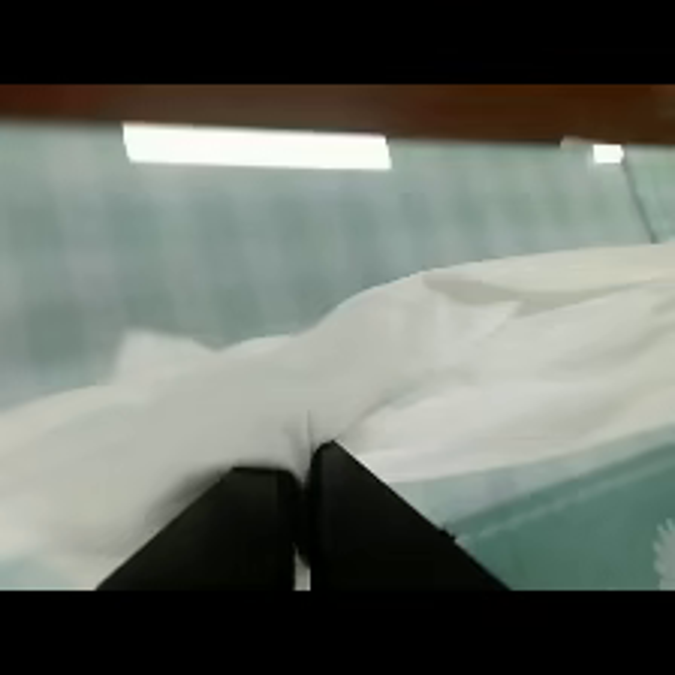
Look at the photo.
| depth to pixel (170, 317) | 0.552 m |
